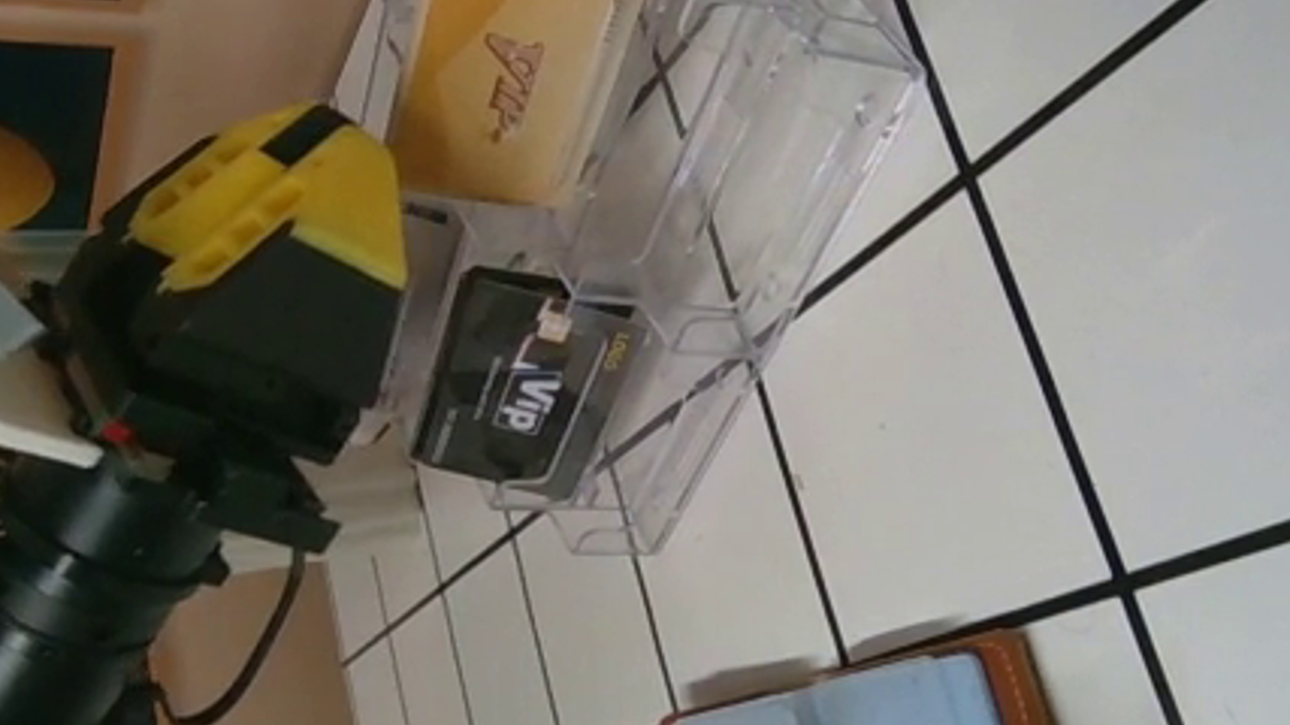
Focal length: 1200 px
> What gripper opening do I need for the black VIP card located at (536, 367), in metres? Reply in plain English.
Something like 0.06 metres.
